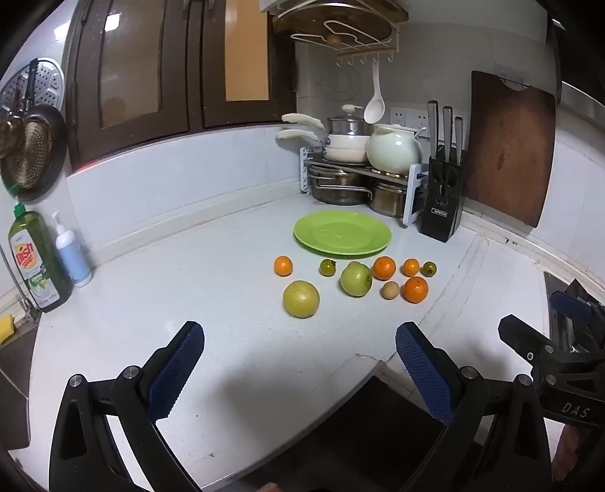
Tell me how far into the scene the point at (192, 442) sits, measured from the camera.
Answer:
16 centimeters.
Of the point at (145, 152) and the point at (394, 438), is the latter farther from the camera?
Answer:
No.
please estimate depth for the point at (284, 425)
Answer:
19 centimeters.
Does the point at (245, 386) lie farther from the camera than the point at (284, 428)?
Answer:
Yes.
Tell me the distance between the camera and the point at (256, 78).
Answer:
60 centimeters.
